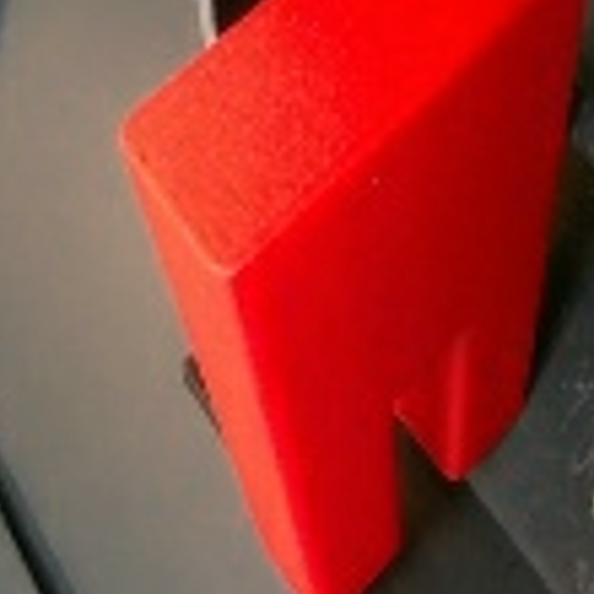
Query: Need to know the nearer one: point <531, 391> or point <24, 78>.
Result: Point <531, 391>
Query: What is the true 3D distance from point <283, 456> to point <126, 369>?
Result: 17.7 cm
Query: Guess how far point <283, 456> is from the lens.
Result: 12.9 cm
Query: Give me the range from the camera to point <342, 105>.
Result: 10.6 cm
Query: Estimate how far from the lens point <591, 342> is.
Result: 18.6 cm
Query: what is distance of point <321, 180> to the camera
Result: 10.2 cm
